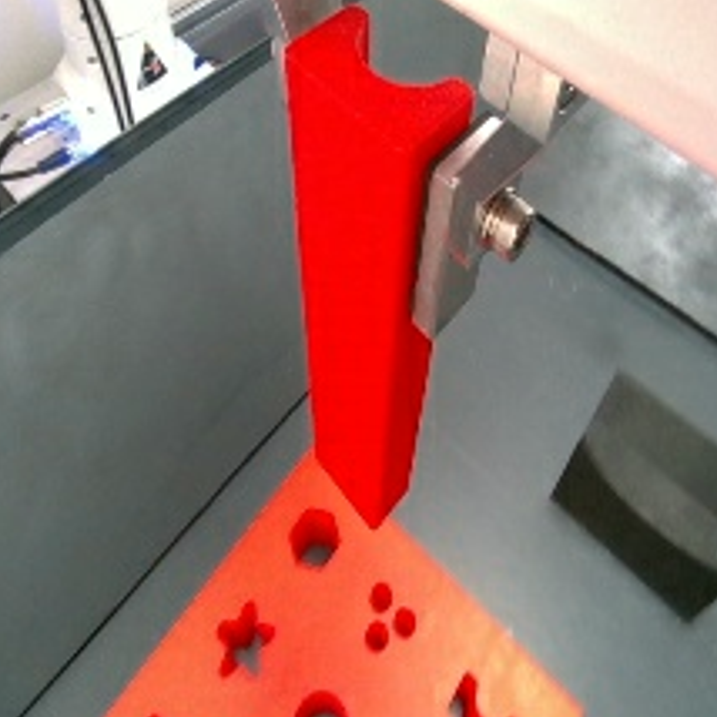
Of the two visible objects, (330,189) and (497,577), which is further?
(497,577)

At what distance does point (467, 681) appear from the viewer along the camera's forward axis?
350 mm

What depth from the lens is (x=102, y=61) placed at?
0.518 metres

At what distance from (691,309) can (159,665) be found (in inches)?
21.38

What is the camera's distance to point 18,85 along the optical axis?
2.456ft

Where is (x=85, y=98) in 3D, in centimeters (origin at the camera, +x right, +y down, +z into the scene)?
(-30.0, -21.4, 56.1)

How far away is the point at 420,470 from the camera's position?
1.522 ft

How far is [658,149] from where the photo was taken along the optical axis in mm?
552

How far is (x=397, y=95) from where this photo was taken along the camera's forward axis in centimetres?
12.2

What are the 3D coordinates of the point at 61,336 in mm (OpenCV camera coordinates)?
(-216, -12, 375)

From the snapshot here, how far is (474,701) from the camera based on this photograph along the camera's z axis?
340 millimetres

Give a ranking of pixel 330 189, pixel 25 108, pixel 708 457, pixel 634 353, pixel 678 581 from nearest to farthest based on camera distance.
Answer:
pixel 330 189, pixel 678 581, pixel 708 457, pixel 634 353, pixel 25 108

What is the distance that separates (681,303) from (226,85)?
478 mm

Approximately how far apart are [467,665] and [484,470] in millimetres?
148

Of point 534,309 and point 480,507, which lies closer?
point 480,507

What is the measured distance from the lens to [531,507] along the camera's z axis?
1.479 ft

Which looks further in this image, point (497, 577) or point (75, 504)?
point (497, 577)

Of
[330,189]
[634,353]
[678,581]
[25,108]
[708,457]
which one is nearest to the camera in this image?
[330,189]

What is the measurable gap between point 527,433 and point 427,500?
0.109 meters

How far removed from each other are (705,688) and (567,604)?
0.099 meters

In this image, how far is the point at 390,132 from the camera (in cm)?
11.6

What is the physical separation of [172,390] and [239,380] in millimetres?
58

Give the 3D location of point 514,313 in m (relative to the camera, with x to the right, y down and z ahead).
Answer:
(0.162, -0.035, 0.549)
